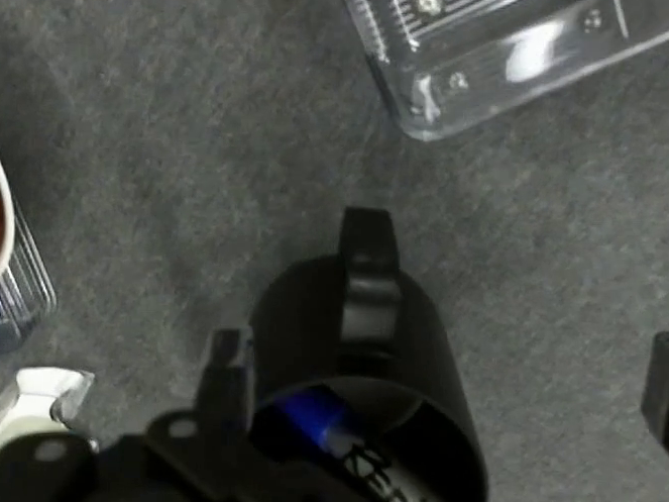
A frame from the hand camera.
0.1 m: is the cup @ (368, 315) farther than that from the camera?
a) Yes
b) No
a)
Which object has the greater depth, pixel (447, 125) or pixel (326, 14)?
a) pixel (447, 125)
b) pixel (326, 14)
b)
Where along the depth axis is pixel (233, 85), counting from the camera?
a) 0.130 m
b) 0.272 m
b)
